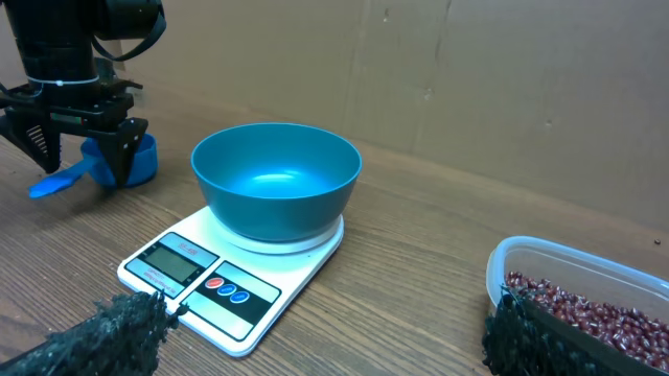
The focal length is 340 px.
[request] In a right-to-left scan of the image, is the display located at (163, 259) met after or before the midpoint?
[reply] after
[request] From the wrist camera's view, which side of the display faces toward the gripper: right or left?
[reply] right
